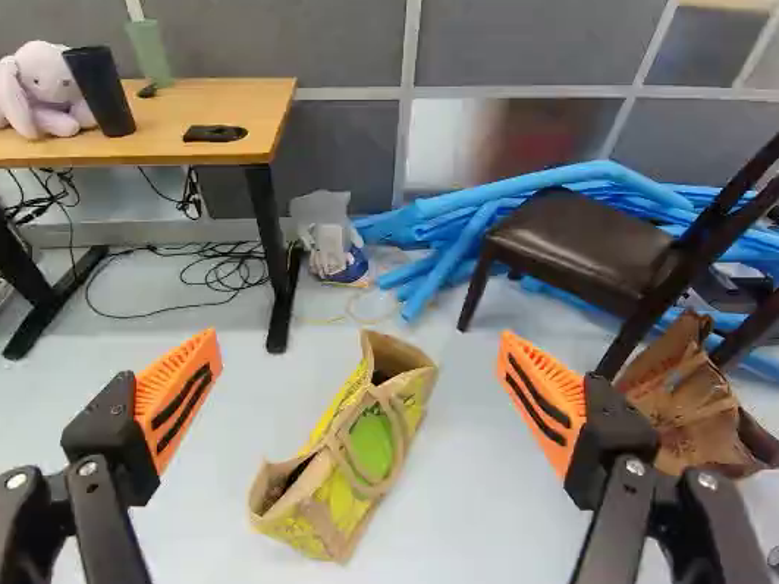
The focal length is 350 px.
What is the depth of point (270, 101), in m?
0.97
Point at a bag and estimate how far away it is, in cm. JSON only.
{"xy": [313, 501], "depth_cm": 67.6}
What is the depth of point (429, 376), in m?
0.83
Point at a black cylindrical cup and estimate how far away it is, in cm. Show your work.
Pixel: (91, 65)
Edges: (85, 98), (119, 81)
Apparent size = √((119 - 85)² + (98 - 81)²) = 38 px
Real size ≈ 7.5 cm
Distance = focal length × real size / apparent size = 350 × 7.5 / 38 = 69.1 cm
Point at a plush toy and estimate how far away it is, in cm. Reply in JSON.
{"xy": [33, 97], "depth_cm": 71.7}
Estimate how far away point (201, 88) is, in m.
1.06
